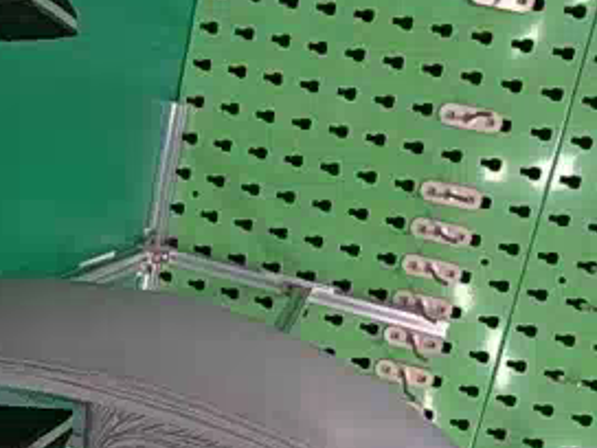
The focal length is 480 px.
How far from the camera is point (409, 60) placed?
23.18 inches

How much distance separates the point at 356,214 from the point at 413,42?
0.228 metres

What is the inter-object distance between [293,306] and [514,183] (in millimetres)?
317

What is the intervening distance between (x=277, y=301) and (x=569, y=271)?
38.0 centimetres

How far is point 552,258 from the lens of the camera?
0.597m

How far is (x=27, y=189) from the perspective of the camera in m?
0.408

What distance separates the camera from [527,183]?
585 millimetres

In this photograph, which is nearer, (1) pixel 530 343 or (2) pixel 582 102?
(2) pixel 582 102

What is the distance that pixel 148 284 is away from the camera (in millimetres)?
668

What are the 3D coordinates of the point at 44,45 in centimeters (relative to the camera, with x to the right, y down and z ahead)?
(-20.6, -14.6, 38.7)

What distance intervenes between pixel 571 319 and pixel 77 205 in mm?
601

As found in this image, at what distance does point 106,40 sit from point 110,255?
0.797ft

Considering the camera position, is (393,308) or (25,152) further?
(393,308)

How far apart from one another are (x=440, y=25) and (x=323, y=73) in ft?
0.508

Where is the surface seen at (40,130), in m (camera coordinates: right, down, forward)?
(-0.220, -0.080, 0.406)

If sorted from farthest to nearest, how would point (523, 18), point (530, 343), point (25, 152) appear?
point (530, 343), point (523, 18), point (25, 152)

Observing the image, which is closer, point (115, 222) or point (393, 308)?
point (115, 222)

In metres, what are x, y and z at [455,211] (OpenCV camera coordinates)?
(0.202, -0.015, 0.603)

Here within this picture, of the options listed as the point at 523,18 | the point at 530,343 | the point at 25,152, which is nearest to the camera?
the point at 25,152

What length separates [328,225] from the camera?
63.0cm

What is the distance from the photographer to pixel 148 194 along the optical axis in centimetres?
63.1

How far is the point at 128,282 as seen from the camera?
0.638 m

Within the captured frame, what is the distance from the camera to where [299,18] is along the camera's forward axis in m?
0.604
